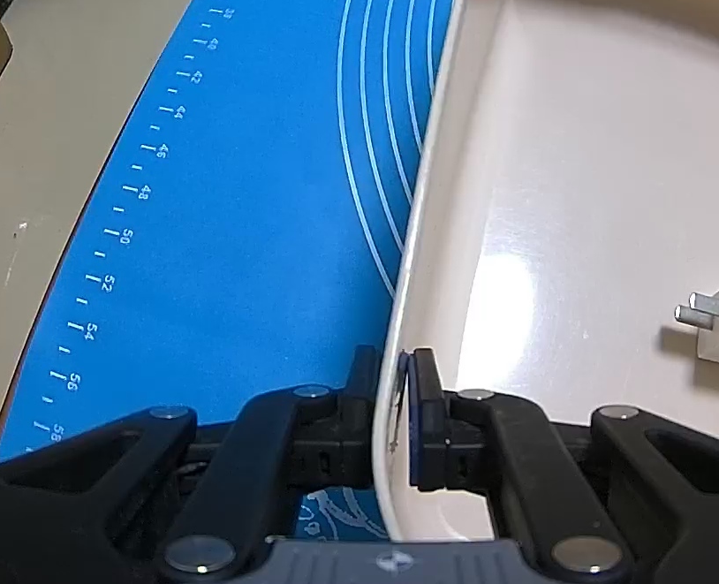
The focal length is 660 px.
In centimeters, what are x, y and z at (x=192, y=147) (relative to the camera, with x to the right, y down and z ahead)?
(-6.7, -5.6, 25.2)

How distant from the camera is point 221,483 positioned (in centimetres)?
7.4

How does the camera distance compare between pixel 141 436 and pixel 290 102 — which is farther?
pixel 290 102

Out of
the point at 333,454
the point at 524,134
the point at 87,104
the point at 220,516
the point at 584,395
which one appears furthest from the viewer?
the point at 87,104

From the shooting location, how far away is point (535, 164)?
9.75 inches

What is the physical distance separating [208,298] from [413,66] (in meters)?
0.13

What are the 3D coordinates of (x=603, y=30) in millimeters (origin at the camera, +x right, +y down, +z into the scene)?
(115, -121, 276)

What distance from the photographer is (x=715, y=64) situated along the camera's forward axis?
270mm

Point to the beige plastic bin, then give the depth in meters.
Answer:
(643, 124), 0.257 meters

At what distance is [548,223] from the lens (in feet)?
0.78

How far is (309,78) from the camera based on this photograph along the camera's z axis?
0.27 m

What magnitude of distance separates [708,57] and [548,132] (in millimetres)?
105

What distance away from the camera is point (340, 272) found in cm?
23.5

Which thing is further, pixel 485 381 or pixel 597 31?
pixel 597 31

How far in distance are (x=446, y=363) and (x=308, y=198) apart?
81 millimetres

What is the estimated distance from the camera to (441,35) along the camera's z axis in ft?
0.91

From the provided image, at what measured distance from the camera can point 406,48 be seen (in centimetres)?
27.2

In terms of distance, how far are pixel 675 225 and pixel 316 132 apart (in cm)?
14.9
